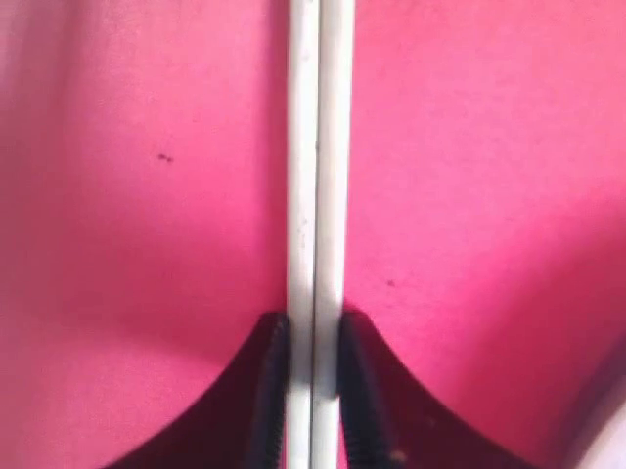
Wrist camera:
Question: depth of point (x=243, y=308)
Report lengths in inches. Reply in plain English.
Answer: The camera is separated from point (x=243, y=308) by 4.6 inches.

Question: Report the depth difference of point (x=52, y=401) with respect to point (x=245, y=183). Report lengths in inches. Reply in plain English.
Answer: Compared with point (x=245, y=183), point (x=52, y=401) is farther from the lens by 0.8 inches.

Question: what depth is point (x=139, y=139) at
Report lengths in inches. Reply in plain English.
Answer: From the viewpoint of this photo, point (x=139, y=139) is 4.3 inches away.

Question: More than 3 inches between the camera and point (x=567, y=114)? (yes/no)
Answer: yes

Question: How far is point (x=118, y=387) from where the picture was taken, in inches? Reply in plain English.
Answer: The z-distance from the camera to point (x=118, y=387) is 5.0 inches.

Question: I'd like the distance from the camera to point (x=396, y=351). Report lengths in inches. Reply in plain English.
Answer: The camera is separated from point (x=396, y=351) by 4.7 inches.

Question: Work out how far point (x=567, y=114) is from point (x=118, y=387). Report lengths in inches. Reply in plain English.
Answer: A string stretched from point (x=567, y=114) to point (x=118, y=387) would measure 5.0 inches.

